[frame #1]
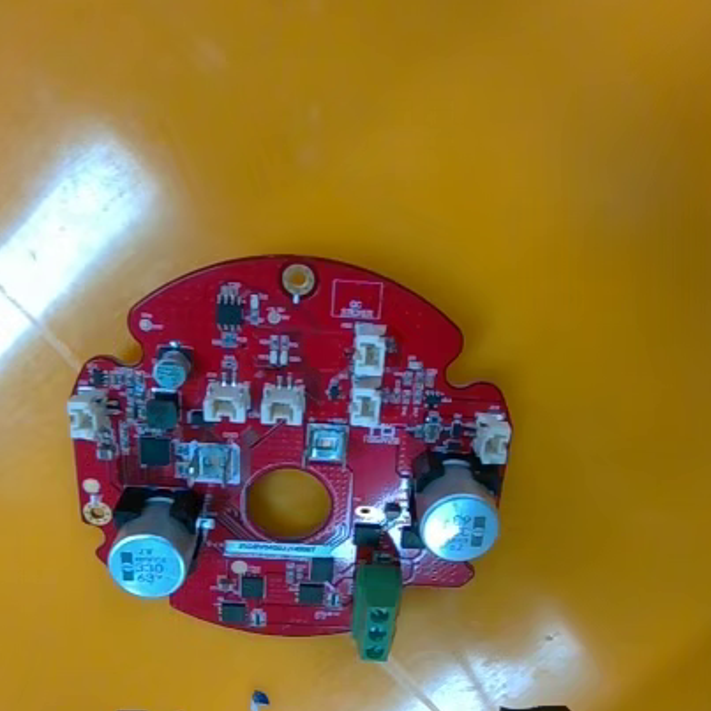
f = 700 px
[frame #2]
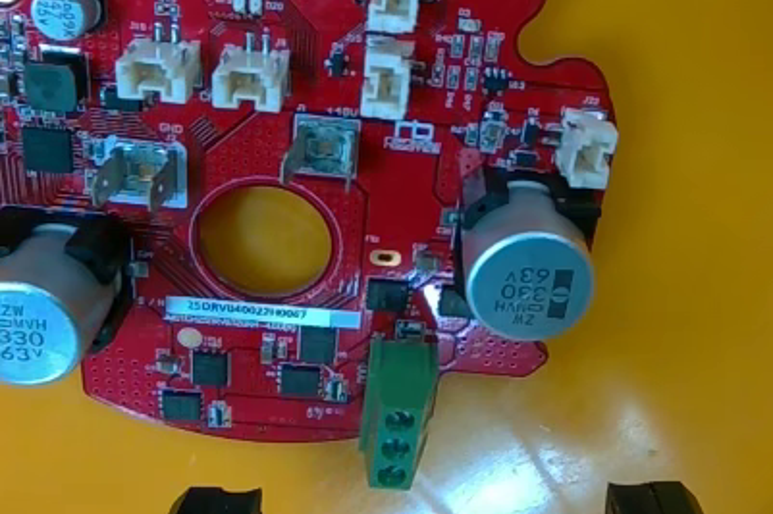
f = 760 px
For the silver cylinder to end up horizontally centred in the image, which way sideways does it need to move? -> left
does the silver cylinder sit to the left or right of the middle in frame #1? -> left
